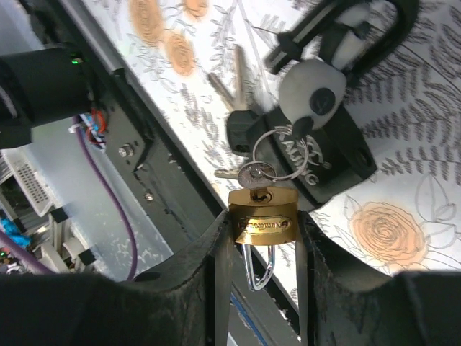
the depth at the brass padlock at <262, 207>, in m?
0.129 m
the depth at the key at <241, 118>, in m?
0.185 m
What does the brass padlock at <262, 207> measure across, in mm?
28 mm
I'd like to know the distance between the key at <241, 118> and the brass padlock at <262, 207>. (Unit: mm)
74 mm
